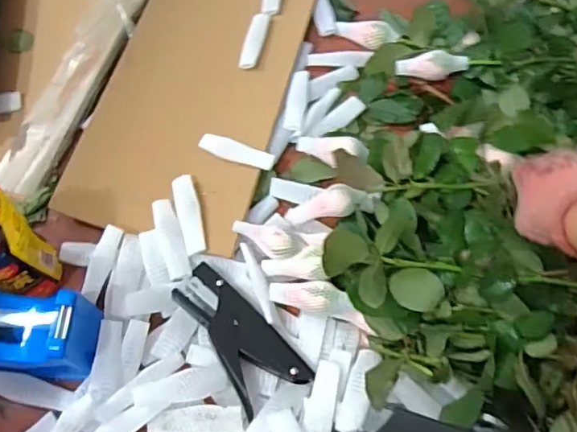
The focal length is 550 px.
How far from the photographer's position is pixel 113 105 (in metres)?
0.631

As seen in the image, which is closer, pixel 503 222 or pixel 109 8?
pixel 503 222

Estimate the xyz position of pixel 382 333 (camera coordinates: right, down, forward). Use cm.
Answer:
(8.3, 10.7, 51.2)

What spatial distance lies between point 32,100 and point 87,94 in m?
0.072

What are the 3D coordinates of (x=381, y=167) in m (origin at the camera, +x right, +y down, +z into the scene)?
(0.092, -0.050, 0.574)

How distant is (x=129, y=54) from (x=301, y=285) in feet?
1.239

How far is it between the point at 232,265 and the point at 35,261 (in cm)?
19.4

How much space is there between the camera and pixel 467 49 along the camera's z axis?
0.706m

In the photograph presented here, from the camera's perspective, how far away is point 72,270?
56.9 cm

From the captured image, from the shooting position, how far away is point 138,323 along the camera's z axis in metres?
0.520

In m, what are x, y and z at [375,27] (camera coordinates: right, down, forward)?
(0.110, -0.246, 0.725)

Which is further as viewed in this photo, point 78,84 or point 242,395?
point 78,84

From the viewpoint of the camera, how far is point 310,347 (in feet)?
1.776

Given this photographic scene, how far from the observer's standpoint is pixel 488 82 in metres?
0.687

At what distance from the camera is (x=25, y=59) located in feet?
2.258

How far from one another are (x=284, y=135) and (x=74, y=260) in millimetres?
275

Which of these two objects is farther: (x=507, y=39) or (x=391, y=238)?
(x=507, y=39)

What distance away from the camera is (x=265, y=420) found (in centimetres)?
48.2

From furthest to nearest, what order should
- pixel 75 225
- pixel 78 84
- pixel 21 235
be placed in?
1. pixel 78 84
2. pixel 75 225
3. pixel 21 235

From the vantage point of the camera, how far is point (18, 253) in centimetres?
46.3

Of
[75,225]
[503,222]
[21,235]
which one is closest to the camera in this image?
[21,235]

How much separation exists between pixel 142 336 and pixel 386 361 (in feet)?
0.747

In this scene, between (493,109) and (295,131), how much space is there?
223mm
